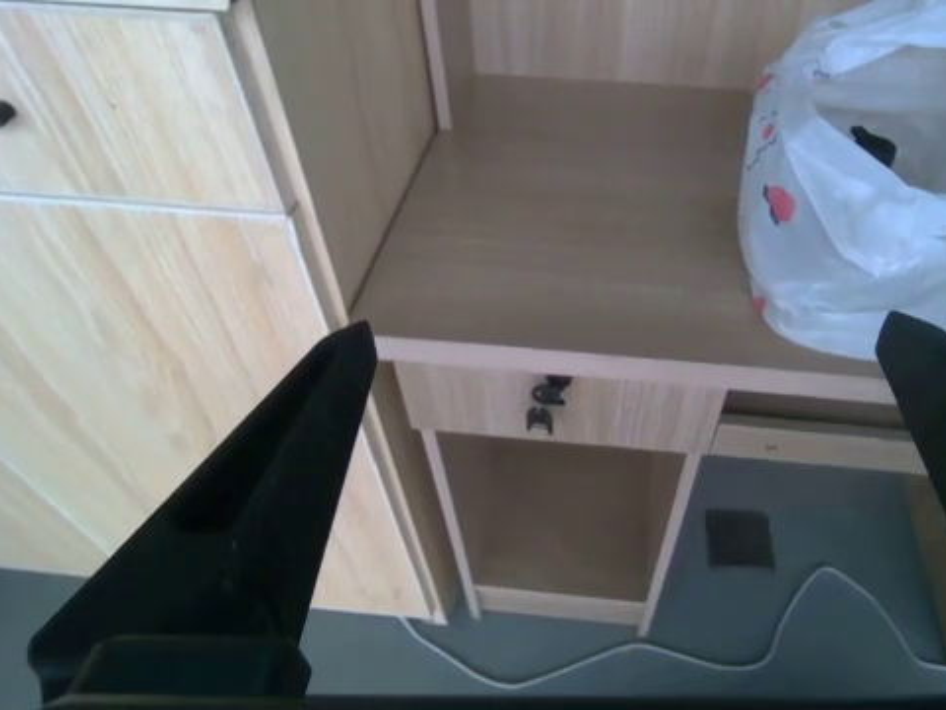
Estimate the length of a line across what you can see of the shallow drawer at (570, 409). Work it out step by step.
True span ≈ 28.3 cm
Opposite edges: (404, 396), (716, 421)
Span in the image = √((716 - 404)² + (421 - 396)²) = 313 px
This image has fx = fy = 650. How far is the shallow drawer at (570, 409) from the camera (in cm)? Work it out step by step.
Depth = focal length · true span / span in the image = 650 · 28.3 / 313 = 58.8 cm
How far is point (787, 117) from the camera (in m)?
0.434
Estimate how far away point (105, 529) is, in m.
0.839
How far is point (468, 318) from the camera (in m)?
0.535
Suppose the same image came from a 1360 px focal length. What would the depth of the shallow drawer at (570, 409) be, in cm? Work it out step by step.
Depth = focal length · true span / span in the image = 1360 · 28.3 / 313 = 123.0 cm
